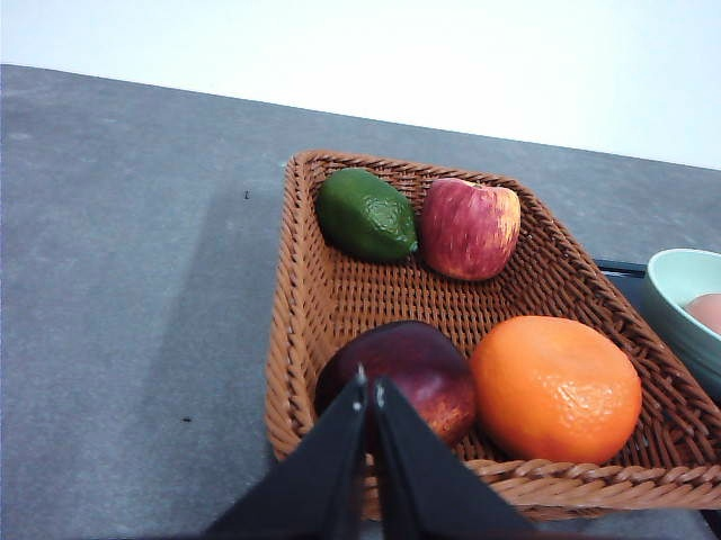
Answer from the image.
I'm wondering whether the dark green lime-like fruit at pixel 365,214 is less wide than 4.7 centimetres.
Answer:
No.
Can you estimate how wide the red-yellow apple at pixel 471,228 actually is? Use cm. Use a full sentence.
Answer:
To grasp the red-yellow apple at pixel 471,228, the gripper must open about 6.7 centimetres.
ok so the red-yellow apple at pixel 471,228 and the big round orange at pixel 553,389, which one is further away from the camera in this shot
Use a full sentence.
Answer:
When the red-yellow apple at pixel 471,228 and the big round orange at pixel 553,389 are compared by camera distance, the farther is the red-yellow apple.
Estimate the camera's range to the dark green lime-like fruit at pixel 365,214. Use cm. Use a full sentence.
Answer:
The camera sees the dark green lime-like fruit at pixel 365,214 at a depth of 34.8 centimetres.
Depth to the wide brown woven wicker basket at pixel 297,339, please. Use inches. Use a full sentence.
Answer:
The distance between the lens and the wide brown woven wicker basket at pixel 297,339 is 8.4 inches.
